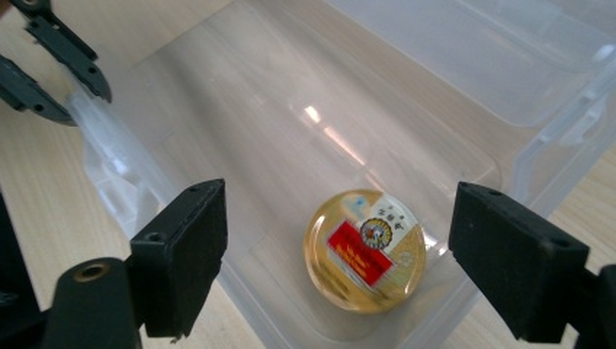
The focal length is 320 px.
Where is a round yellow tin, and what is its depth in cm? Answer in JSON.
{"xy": [366, 252], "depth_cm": 18.0}
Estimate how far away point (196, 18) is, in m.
0.322
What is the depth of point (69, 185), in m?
0.253
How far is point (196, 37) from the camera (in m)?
0.310
